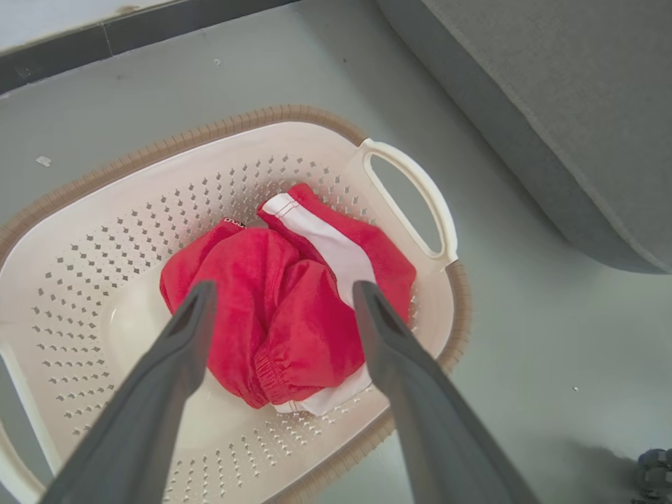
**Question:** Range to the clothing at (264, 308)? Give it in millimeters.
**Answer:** 284 millimeters

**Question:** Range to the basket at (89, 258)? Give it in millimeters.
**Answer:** 258 millimeters

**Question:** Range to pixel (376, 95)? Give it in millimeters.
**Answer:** 506 millimeters

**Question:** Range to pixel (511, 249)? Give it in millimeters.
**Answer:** 488 millimeters

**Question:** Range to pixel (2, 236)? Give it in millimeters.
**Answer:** 185 millimeters

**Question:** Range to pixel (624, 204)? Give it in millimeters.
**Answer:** 369 millimeters

